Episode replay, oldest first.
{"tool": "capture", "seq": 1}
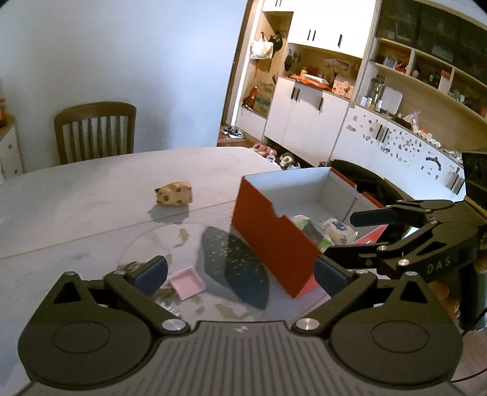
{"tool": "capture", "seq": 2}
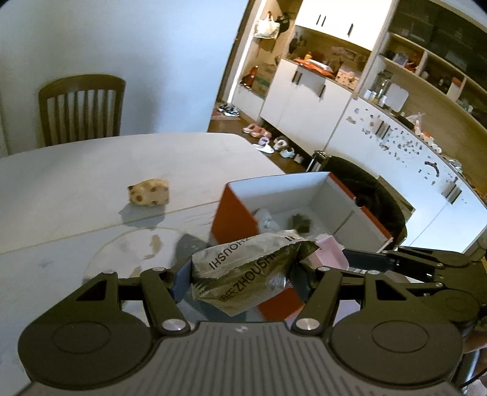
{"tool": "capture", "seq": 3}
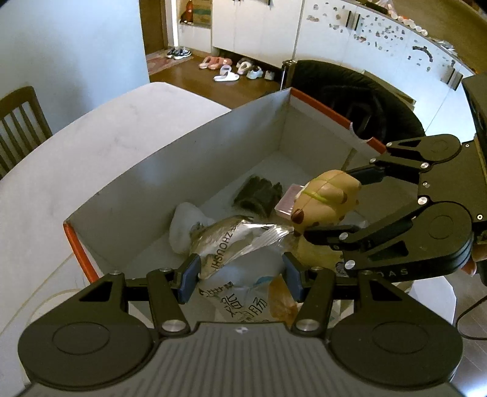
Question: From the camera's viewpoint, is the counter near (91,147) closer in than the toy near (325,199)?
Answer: no

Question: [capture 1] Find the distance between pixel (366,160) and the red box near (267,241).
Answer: About 183.1 cm.

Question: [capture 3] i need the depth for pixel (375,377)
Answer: 3.4 cm, roughly.

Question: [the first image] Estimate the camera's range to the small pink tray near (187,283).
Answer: The camera is 32.1 cm from the small pink tray near (187,283).

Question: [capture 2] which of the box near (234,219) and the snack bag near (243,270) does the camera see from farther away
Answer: The box is more distant.

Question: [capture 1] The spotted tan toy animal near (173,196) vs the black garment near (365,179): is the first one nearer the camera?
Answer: yes

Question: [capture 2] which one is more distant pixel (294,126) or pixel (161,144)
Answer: Pixel (294,126) sits farther back.

